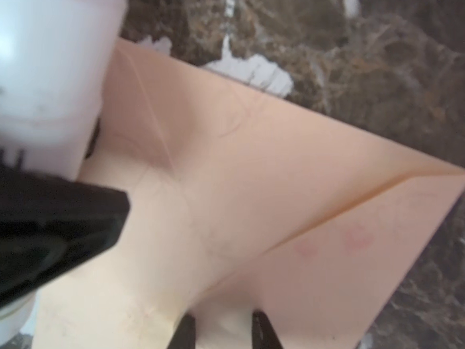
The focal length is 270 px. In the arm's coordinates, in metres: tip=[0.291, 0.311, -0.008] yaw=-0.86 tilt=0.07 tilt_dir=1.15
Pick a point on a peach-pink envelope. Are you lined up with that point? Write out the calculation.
Peach-pink envelope: pixel (286, 216)
Where the gripper would land: (219, 306)
Offset right in the picture ≈ 0.021 m
Offset up in the picture ≈ 0.035 m
Picture right, in the arm's axes = (cos(yaw), sin(yaw)) = (cos(-0.86), sin(-0.86)) = (0.652, -0.758)
Picture up, in the arm's axes = (-sin(yaw), cos(yaw)) = (0.758, 0.652)
Move = offset right * picture right + offset up * picture up = 0.021 * (0.652, -0.758) + 0.035 * (0.758, 0.652) = (0.040, 0.007) m
Goal = tip + move = (0.291, 0.311) + (0.040, 0.007) = (0.331, 0.318) m
Distance to move = sqrt(0.040^2 + 0.007^2) = 0.041 m
Lined up (within 0.02 m)? 0.041 >= 0.02, so no
